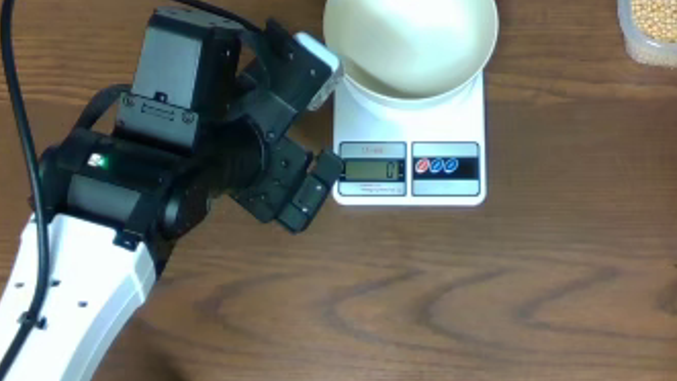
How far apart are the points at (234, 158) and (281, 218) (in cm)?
8.9
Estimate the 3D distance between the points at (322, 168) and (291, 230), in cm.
5.2
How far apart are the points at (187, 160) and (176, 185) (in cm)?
1.6
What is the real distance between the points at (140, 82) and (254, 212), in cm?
16.1
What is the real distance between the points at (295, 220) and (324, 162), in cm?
4.8
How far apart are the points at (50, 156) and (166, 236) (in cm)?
7.9
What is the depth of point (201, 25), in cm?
54.3
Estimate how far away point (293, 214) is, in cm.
69.0
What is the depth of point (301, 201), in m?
0.685
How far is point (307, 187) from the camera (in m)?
0.682
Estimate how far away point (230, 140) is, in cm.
62.1
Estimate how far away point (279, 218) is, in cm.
69.5
